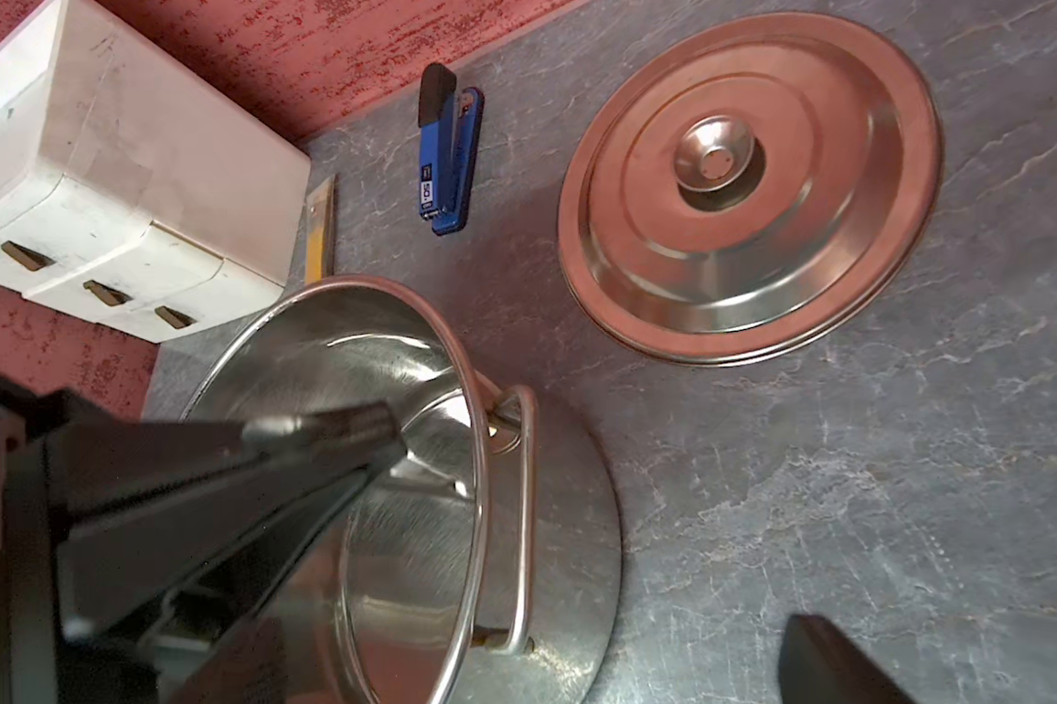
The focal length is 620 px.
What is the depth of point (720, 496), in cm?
37.0
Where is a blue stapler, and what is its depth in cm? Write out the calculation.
Pixel: (453, 108)
Edge pixels: (451, 71), (451, 232)
Span in pixels = 232 − 71 = 161 px
True span ≈ 15.0 cm
Distance = focal length × true span / span in pixels = 620 × 15.0 / 161 = 57.8 cm
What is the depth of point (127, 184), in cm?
56.7
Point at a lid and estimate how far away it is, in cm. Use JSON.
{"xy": [751, 181], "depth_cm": 41.0}
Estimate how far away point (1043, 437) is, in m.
0.30
